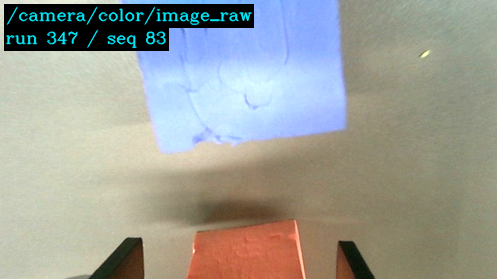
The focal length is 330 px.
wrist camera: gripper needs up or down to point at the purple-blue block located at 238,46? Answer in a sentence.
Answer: Go up to aim at the purple-blue block located at 238,46.
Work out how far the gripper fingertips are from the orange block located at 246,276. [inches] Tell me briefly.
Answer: The orange block located at 246,276 is 0.4 inches away.
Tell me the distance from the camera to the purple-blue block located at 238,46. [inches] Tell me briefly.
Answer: I'd say 3.8 inches.
